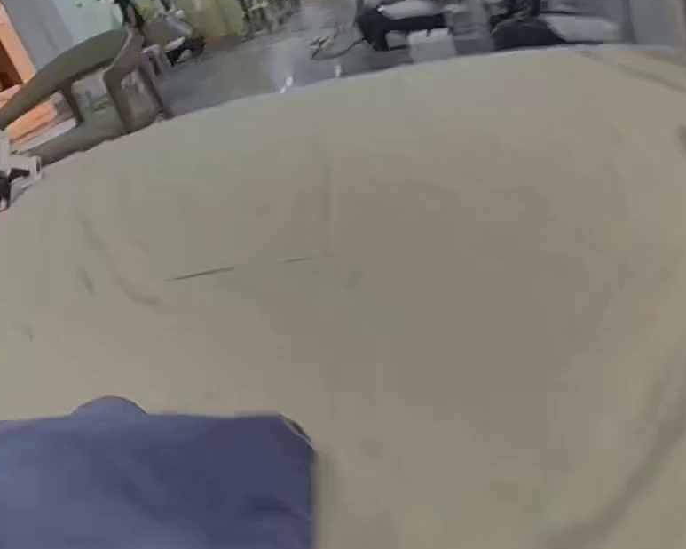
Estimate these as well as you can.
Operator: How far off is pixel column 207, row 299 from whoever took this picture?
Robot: Roughly 409 millimetres from the viewpoint.
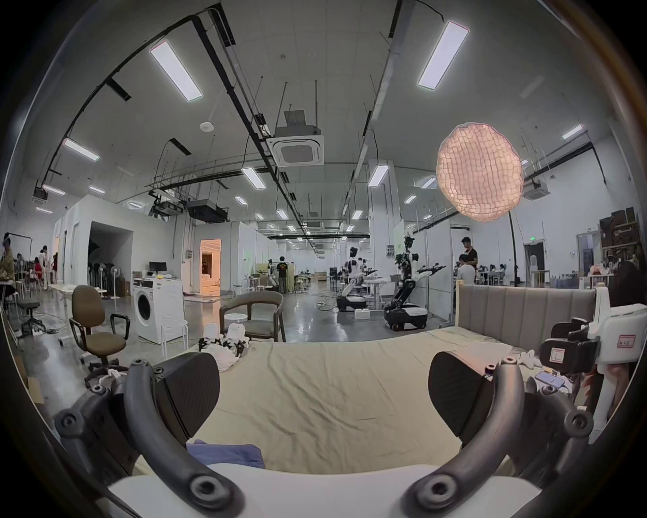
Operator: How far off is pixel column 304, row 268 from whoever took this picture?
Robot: Roughly 7982 millimetres from the viewpoint.
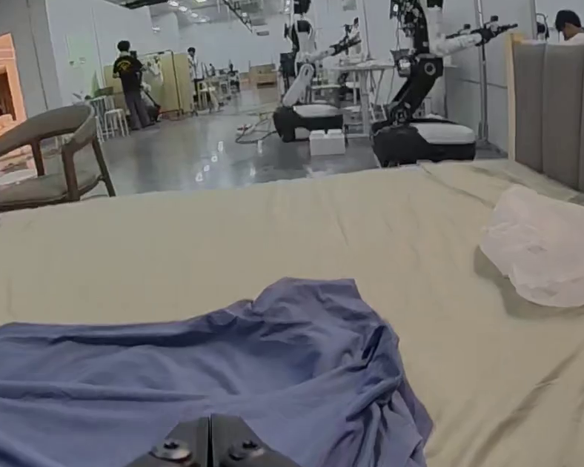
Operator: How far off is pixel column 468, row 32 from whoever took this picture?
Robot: Roughly 2364 millimetres from the viewpoint.
